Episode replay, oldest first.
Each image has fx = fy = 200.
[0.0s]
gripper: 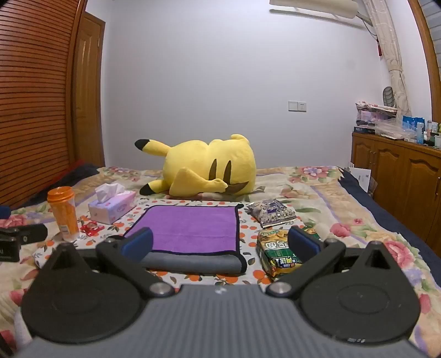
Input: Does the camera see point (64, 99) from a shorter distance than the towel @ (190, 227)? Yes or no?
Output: No
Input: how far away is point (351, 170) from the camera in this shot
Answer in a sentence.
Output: Point (351, 170) sits about 149.3 cm away.
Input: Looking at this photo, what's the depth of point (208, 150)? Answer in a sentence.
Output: I'd say 81.6 cm.
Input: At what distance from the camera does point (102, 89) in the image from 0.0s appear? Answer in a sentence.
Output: Its depth is about 177.4 cm.
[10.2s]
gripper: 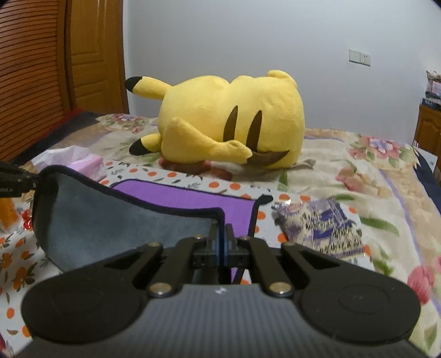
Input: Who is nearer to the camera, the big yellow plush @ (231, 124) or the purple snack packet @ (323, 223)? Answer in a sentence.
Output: The purple snack packet is the nearer one.
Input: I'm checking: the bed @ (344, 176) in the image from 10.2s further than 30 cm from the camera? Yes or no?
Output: Yes
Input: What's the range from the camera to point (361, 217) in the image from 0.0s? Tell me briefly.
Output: Somewhere near 56.8 cm.
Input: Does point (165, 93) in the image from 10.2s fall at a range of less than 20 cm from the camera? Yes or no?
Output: No
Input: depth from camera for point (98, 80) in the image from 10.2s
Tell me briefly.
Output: About 134.0 cm.
